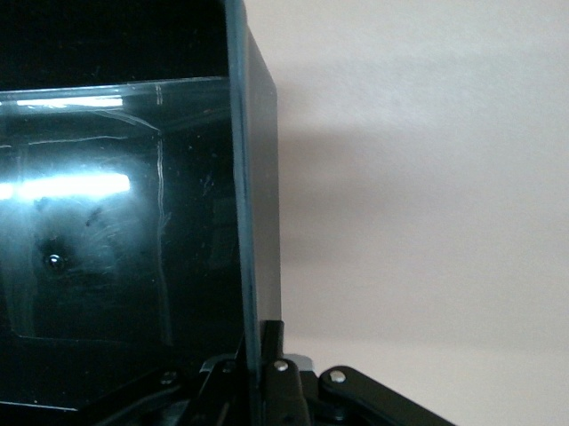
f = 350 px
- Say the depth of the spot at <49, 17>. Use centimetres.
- about 13.4 centimeters
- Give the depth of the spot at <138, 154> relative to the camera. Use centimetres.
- about 20.8 centimeters
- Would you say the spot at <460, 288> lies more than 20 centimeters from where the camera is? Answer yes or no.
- yes
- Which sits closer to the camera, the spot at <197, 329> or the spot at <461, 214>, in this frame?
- the spot at <197, 329>
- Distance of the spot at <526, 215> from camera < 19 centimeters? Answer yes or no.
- no
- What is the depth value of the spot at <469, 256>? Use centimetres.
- about 31.2 centimeters
